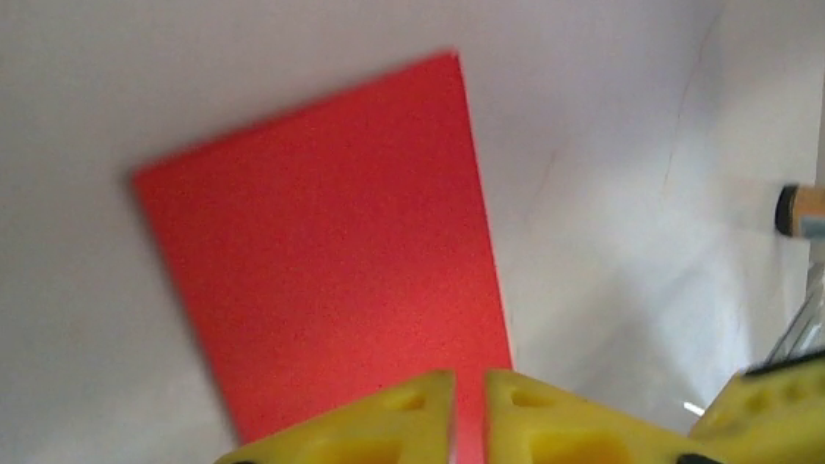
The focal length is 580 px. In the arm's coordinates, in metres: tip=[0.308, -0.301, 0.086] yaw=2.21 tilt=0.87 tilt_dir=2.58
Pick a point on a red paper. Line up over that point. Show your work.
Red paper: at (328, 260)
Going straight down, the gripper lands at: (261, 301)
Gap right in the picture ~ 0.019 m
Gap up in the picture ~ 0.006 m
Picture right, in the arm's axes = (cos(yaw), sin(yaw)) = (cos(2.21), sin(2.21)) = (-0.597, 0.803)
Picture up, in the arm's axes = (-sin(yaw), cos(yaw)) = (-0.803, -0.597)
Move = gap right * picture right + gap up * picture up = 0.019 * (-0.597, 0.803) + 0.006 * (-0.803, -0.597) = (-0.016, 0.012) m
Goal = tip + move = (0.308, -0.301) + (-0.016, 0.012) = (0.292, -0.289) m
Distance to move = sqrt((-0.016)**2 + 0.012**2) = 0.02000 m
Lined up before moving (within 0.02 m)? 0.02000 >= 0.02, so no
